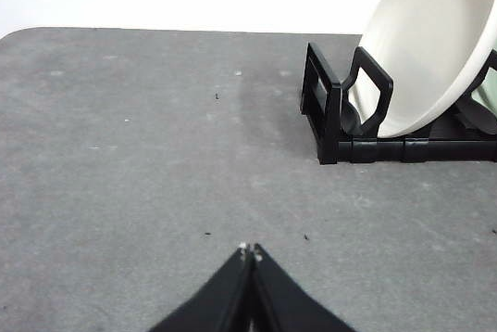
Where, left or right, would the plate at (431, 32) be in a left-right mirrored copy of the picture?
left
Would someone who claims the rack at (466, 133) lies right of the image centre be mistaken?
no
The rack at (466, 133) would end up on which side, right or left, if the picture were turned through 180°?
left
